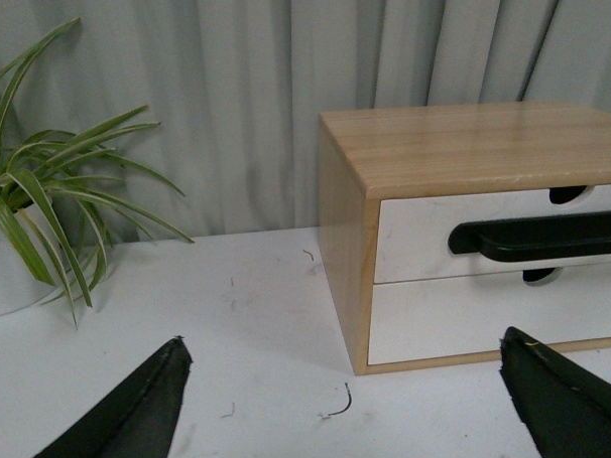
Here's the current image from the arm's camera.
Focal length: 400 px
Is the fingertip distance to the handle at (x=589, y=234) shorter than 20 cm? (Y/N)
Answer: N
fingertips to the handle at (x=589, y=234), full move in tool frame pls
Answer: 22.3 cm to the right, 7.9 cm down and 20.0 cm forward
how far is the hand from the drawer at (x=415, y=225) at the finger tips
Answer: 23.7 cm
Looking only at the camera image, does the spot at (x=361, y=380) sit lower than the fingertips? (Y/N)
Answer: Y
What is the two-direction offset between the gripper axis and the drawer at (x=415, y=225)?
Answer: 8.6 cm to the right and 7.6 cm down
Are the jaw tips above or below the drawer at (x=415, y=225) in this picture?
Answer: below
